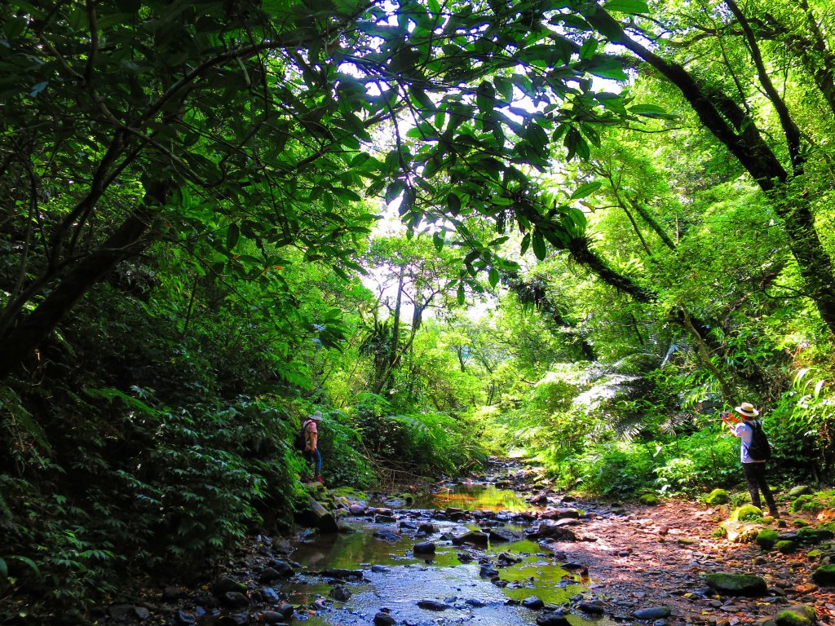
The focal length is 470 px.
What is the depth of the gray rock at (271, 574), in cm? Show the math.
Edge pixels: (259, 575), (281, 575)
Actual size ≈ 24.8 cm
Apparent size = 281 - 259 = 22 px
Distance = focal length × actual size / apparent size = 470 × 24.8 / 22 = 529.8 cm
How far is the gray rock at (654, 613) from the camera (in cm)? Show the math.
Edge pixels: (633, 615), (671, 610)
Actual size ≈ 35.9 cm
Apparent size = √((671 - 633)² + (615 - 610)²) = 38 px
Distance = focal length × actual size / apparent size = 470 × 35.9 / 38 = 444.0 cm
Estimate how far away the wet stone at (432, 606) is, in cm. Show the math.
Edge pixels: (417, 603), (448, 607)
Actual size ≈ 32.1 cm
Apparent size = √((448 - 417)² + (607 - 603)²) = 31 px
Distance = focal length × actual size / apparent size = 470 × 32.1 / 31 = 486.7 cm
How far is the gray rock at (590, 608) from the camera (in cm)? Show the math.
Edge pixels: (577, 607), (603, 607)
Actual size ≈ 25.9 cm
Apparent size = 603 - 577 = 26 px
Distance = focal length × actual size / apparent size = 470 × 25.9 / 26 = 468.2 cm
